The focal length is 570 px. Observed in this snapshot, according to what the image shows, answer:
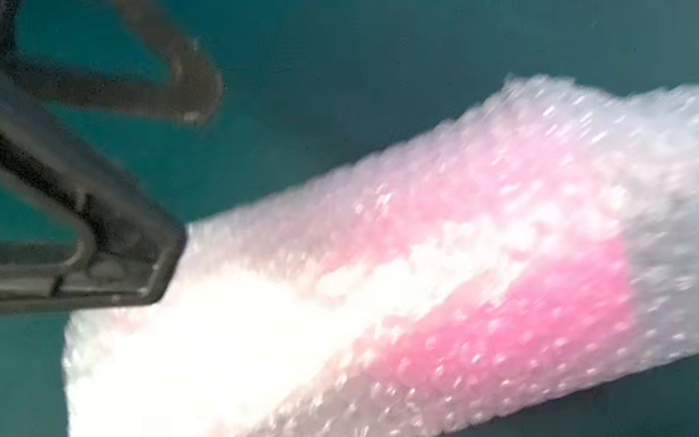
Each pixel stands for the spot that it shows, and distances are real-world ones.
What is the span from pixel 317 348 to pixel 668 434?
140 mm

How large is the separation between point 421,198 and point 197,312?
8.2 centimetres

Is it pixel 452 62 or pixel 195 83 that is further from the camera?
pixel 452 62

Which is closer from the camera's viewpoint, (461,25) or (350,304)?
(350,304)

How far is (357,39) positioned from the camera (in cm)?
35.6

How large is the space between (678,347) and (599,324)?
4.1 centimetres

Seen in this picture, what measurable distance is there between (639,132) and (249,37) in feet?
0.915

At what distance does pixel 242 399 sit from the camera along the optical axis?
0.183 m

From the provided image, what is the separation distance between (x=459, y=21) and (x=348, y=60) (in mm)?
69

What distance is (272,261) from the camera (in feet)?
0.628

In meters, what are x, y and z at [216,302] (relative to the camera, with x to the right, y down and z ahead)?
(-0.042, 0.026, 0.193)

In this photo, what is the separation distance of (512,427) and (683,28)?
226 millimetres

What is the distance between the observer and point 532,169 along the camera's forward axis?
16.6 cm

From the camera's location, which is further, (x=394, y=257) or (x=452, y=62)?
(x=452, y=62)

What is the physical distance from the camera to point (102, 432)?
19.0 centimetres

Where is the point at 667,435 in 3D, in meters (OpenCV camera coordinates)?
(0.123, 0.078, 0.203)

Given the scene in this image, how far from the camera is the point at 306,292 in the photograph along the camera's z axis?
0.182 m

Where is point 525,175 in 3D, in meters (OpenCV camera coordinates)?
(0.053, -0.012, 0.166)

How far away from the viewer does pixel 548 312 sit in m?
0.172

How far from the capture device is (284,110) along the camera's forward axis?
340 mm

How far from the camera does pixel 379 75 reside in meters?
0.336
